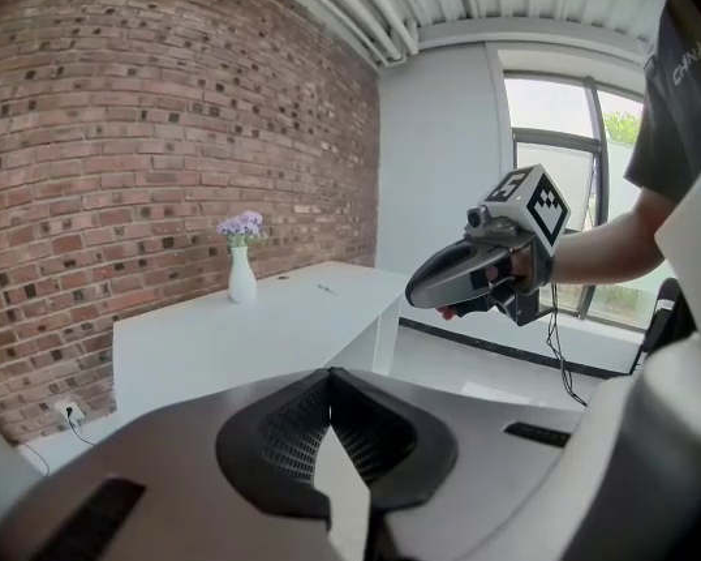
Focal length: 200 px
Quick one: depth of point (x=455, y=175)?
1.484 m
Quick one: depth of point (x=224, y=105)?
0.562 m
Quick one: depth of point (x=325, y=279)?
1.015 m
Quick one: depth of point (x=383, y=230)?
1.962 m
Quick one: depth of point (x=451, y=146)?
1.419 m
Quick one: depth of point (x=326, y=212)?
1.293 m
